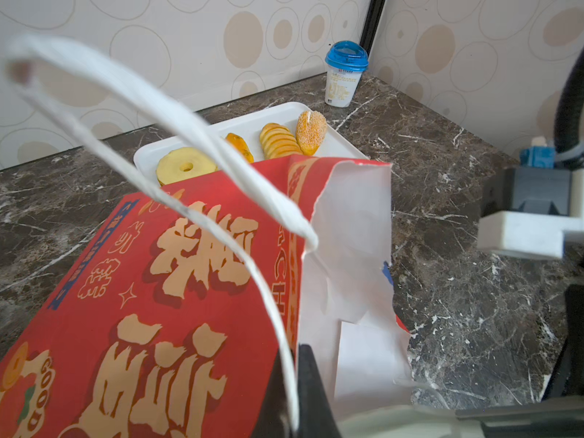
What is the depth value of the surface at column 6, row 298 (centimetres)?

About 29.4 cm.

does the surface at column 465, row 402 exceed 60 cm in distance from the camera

Nope.

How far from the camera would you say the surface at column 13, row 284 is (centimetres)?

About 30.4 cm.

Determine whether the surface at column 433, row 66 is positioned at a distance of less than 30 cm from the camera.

Nope.

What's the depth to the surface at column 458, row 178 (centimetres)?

About 50.1 cm.

